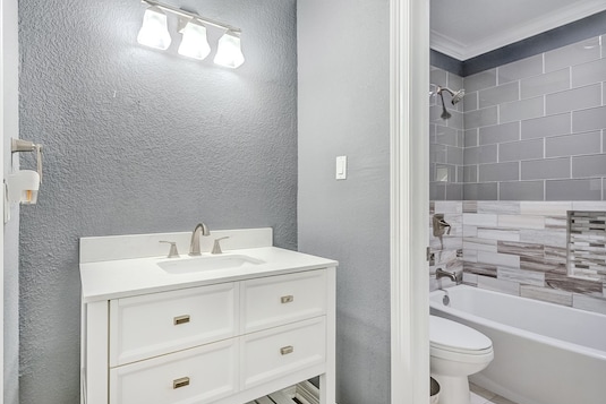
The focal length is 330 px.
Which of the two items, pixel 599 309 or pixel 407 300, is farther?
pixel 599 309

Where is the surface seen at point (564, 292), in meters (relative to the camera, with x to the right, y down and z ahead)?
(1.74, 0.60, 2.33)

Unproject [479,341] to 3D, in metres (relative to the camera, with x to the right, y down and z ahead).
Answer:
(0.89, 0.70, 1.74)

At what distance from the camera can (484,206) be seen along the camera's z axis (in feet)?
9.00

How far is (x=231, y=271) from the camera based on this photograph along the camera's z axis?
1245 millimetres

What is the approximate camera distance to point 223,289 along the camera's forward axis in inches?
45.8

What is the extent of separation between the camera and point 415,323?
53.5 inches

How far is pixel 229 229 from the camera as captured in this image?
173cm

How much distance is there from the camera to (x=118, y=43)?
1.42 metres

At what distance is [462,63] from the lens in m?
2.86

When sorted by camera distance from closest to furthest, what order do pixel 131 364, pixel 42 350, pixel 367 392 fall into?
pixel 131 364 → pixel 42 350 → pixel 367 392

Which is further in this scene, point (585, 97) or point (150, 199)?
point (585, 97)

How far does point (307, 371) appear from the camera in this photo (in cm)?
138

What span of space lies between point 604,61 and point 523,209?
104 centimetres

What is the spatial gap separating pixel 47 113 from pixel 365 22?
4.60 feet

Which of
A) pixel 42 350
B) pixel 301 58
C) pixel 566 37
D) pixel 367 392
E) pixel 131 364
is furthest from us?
pixel 566 37

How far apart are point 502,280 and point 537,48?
172 centimetres

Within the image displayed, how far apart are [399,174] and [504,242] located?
1.75 m

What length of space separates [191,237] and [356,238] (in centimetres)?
79

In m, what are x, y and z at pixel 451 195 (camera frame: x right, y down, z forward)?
(1.20, -0.06, 2.78)

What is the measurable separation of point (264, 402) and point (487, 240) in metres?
2.08

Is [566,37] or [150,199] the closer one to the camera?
[150,199]

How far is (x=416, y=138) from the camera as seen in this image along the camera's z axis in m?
1.35
